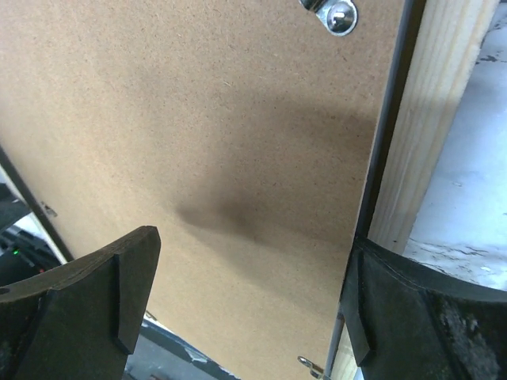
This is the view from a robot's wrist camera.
Question: Am I to the right of the board at (198,119), meaning I should slide left?
[1] Yes [2] No
Answer: [1]

Question: If the end effector travels 5 centimeters straight along where it's pointed, does it stop short of the board at (198,119)?
[1] No [2] Yes
Answer: [1]

